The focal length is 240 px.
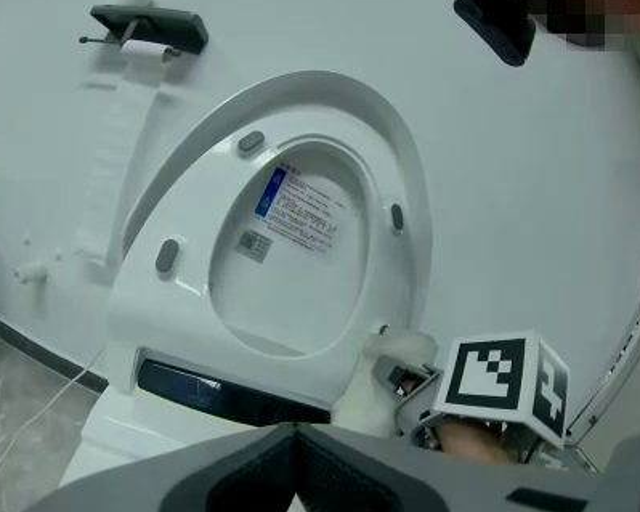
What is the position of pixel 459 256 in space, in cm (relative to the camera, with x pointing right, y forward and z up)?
(38.1, 63.4, 1.1)

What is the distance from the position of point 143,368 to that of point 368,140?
493 millimetres

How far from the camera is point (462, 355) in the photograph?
0.159m

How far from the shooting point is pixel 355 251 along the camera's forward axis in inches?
15.70

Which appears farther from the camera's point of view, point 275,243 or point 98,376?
point 98,376

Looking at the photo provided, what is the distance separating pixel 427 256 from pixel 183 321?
1.171 ft

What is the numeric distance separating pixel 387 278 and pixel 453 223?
0.372 metres

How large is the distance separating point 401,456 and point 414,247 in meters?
0.362

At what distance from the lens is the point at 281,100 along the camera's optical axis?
0.353 metres

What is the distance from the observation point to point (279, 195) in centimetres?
36.6

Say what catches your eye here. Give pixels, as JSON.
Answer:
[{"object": "black paper holder", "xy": [148, 24]}]

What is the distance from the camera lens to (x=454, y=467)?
2.23 inches

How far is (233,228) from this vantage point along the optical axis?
343 millimetres

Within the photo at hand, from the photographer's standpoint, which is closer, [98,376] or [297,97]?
[297,97]

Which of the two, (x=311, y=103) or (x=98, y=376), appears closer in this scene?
(x=311, y=103)

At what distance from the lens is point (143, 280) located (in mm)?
230

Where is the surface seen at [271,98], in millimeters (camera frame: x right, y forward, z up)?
(-65, 341, 238)

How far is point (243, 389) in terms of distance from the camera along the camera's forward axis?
0.951 ft
